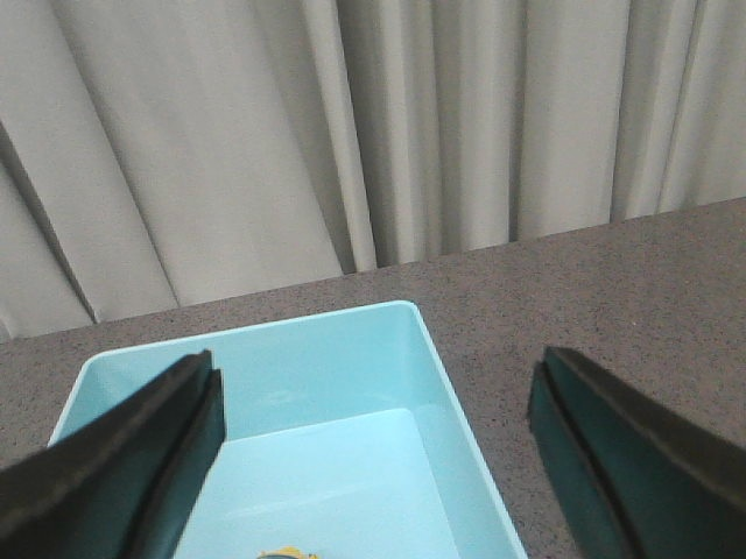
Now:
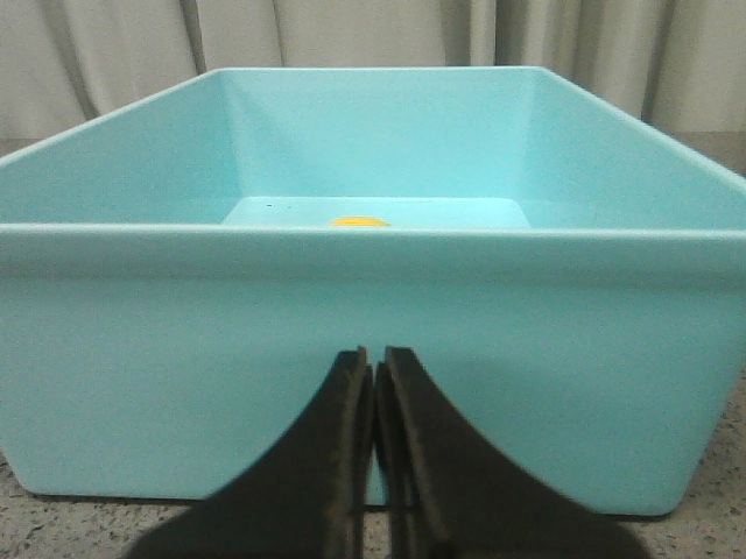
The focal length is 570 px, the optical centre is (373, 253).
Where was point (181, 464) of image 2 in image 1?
out of view
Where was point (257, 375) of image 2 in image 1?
out of view
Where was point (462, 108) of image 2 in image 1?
[347, 345]
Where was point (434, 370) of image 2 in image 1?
out of view
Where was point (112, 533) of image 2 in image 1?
out of view
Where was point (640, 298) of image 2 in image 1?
out of view
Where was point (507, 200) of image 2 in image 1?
[403, 409]
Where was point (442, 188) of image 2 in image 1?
[341, 408]
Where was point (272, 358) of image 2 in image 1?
out of view
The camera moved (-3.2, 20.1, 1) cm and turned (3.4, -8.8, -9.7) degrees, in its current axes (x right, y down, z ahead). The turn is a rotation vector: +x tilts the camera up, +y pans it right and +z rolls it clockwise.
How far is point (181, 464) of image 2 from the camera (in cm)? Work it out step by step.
Same point in image 1: out of view, so can't triangulate
Estimated depth ≈ 17.4 cm
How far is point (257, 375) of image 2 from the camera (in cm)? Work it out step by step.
Same point in image 1: out of view, so can't triangulate
Estimated depth ≈ 15.7 cm
